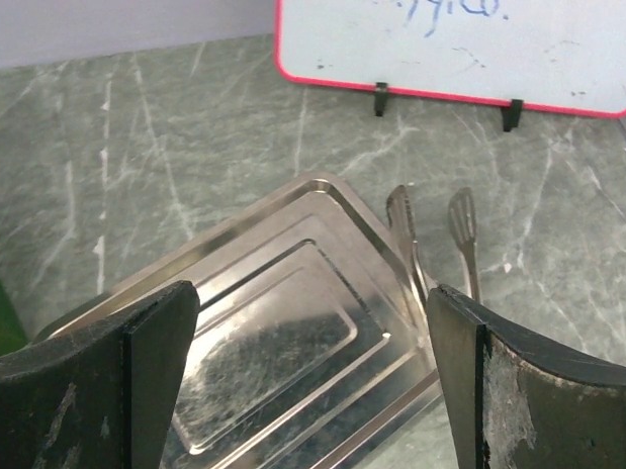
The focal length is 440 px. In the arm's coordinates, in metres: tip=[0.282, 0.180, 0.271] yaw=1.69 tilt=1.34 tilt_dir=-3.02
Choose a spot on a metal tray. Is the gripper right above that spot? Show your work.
Metal tray: at (309, 374)
Spot straight below the gripper: (328, 399)
Error right in the image ≈ -0.017 m
Error up in the image ≈ 0.021 m
Image right, in the arm's axes = (cos(yaw), sin(yaw)) = (cos(1.69), sin(1.69)) = (-0.119, 0.993)
Image up, in the arm's axes = (-sin(yaw), cos(yaw)) = (-0.993, -0.119)
Move = error right × image right + error up × image up = -0.017 × (-0.119, 0.993) + 0.021 × (-0.993, -0.119) = (-0.019, -0.019) m
Target = tip + move = (0.282, 0.180) + (-0.019, -0.019) = (0.263, 0.161) m
Distance to move = √((-0.019)² + (-0.019)²) = 0.027 m
Lined up (within 0.02 m)? 0.027 ≥ 0.02, so no
